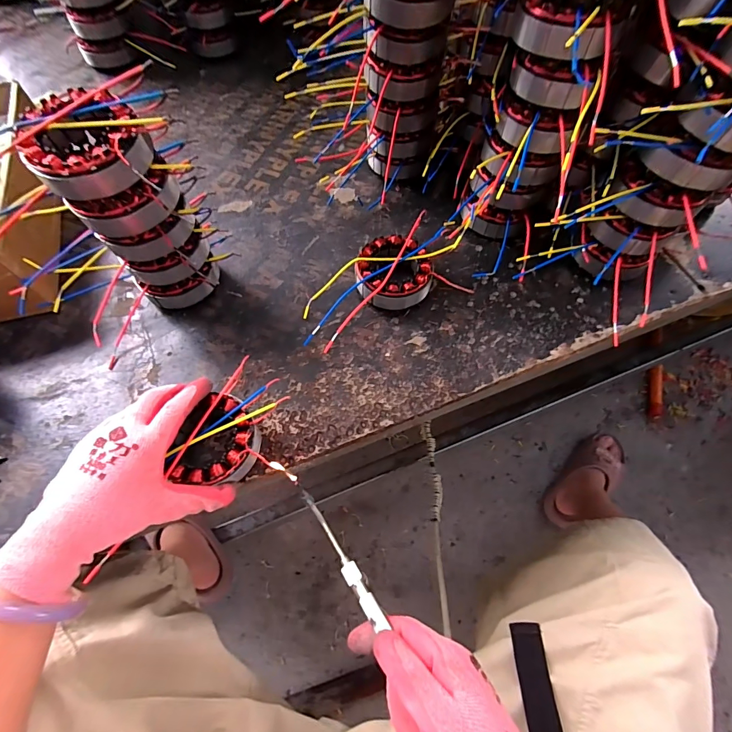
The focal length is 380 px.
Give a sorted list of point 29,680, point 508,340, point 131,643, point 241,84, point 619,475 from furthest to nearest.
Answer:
1. point 619,475
2. point 241,84
3. point 508,340
4. point 131,643
5. point 29,680

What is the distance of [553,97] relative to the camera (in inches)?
13.36

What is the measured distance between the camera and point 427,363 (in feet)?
1.342

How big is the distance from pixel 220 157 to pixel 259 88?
0.173 meters

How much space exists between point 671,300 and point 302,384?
1.422 feet

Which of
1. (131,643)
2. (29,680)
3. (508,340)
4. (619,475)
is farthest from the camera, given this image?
(619,475)

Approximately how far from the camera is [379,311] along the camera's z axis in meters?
0.439

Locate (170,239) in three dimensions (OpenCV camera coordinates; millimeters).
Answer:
(-179, -115, 348)

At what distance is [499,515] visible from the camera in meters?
0.846

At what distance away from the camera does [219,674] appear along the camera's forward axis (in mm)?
373

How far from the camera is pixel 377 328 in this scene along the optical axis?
429mm

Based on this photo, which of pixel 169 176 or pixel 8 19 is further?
pixel 8 19

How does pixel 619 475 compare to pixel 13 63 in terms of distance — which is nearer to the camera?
pixel 13 63

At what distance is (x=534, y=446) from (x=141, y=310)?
2.788 ft

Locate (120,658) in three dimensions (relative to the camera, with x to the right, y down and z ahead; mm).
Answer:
(-196, 233, 303)

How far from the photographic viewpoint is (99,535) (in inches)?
10.23

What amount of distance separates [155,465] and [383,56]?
44.1 cm

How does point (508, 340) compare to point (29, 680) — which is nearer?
point (29, 680)

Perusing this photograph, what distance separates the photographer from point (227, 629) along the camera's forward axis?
0.724 meters

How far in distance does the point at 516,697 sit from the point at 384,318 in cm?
41.3

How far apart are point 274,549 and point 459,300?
690mm

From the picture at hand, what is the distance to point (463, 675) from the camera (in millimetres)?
239

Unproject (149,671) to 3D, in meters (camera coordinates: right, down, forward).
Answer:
(-0.179, 0.253, 0.314)
